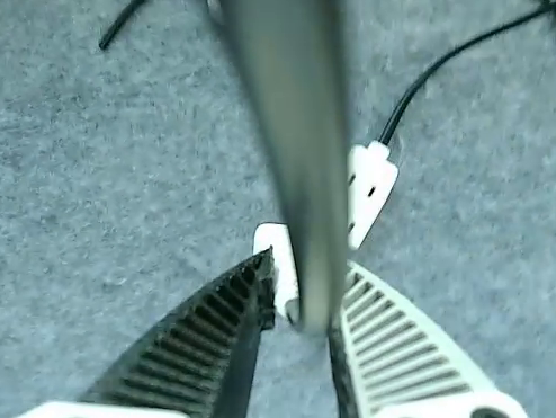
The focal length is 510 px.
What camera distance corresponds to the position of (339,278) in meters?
0.119

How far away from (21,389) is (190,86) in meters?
0.178

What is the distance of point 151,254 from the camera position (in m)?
0.270

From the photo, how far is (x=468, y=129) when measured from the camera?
0.265 meters

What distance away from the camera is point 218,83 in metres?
0.266

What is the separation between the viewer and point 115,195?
269mm

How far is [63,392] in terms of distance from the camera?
0.274m

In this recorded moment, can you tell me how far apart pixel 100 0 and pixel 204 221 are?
0.126m

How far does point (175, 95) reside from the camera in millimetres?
266

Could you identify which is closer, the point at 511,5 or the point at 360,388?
the point at 360,388

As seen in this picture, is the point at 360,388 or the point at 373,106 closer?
the point at 360,388

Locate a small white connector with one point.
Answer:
[277,267]

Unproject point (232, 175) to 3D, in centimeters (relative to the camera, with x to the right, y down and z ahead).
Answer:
(-2.4, -1.8, 26.7)

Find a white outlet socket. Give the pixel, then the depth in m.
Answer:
(369, 193), 0.251 m

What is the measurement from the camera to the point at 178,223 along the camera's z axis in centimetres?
26.9

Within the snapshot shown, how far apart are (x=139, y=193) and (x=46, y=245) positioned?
53mm

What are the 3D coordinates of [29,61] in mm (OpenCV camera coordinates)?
(-127, -76, 268)
